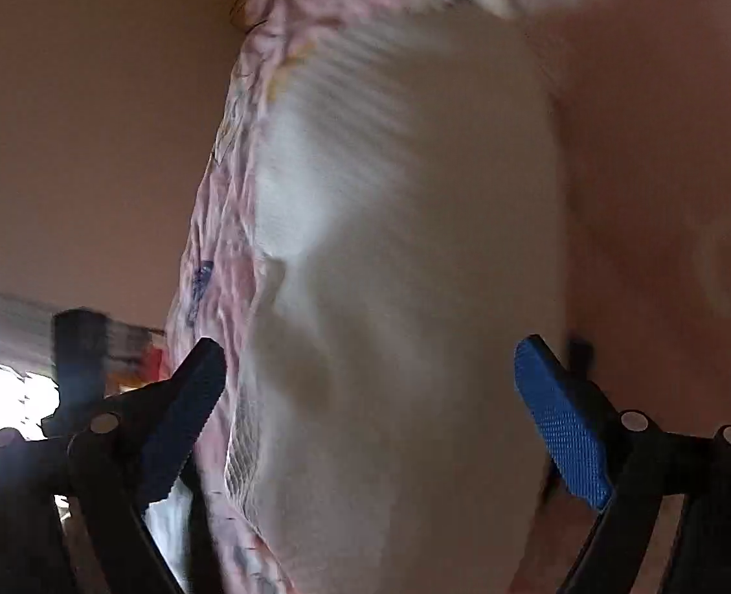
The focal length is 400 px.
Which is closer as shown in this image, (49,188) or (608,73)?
(608,73)

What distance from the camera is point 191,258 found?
72.3cm

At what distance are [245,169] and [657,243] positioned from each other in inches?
22.06

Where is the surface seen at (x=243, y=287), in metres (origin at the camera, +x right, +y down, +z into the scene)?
(-0.159, -0.010, 0.499)

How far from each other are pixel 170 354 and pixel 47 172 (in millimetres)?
956

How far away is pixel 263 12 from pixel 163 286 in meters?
1.10

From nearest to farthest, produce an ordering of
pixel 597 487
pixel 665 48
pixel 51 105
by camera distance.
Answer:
1. pixel 597 487
2. pixel 665 48
3. pixel 51 105

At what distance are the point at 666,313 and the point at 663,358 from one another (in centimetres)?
2.1

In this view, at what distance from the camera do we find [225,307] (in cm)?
53.3

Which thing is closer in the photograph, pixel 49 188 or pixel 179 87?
pixel 49 188

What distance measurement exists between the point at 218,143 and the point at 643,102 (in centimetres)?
76.4

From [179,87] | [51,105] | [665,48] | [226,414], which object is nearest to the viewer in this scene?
[665,48]

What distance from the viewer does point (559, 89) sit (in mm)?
194

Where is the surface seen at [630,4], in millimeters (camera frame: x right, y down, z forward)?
(164, -168, 149)

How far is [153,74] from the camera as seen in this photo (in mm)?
1210

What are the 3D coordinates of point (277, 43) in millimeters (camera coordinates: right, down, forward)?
(-159, -437, 577)

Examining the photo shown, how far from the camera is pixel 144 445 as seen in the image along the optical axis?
7.1 cm

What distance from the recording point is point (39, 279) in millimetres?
1092

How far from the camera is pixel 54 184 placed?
3.515 ft

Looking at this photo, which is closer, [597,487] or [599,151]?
[597,487]

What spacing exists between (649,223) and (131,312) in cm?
159.1

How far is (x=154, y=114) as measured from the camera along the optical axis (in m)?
1.26

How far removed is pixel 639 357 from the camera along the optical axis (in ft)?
0.50
